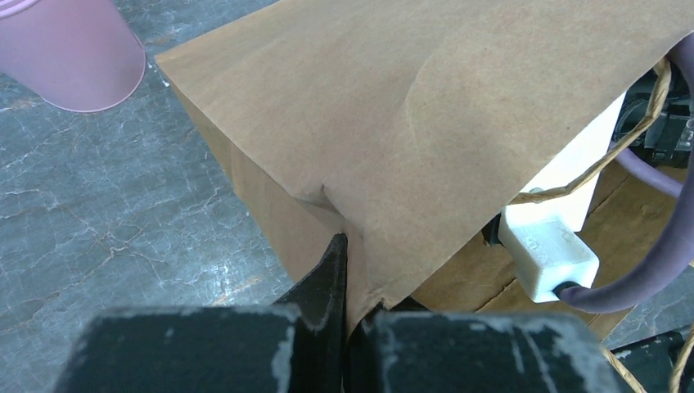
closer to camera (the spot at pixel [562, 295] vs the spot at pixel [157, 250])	the spot at pixel [562, 295]
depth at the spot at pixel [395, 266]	0.089 m
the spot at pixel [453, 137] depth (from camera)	0.107 m
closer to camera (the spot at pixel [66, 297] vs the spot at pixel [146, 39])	the spot at pixel [66, 297]
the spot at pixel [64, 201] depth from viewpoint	0.322 m
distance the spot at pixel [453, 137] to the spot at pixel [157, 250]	0.317 m
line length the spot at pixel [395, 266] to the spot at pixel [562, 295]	0.065 m
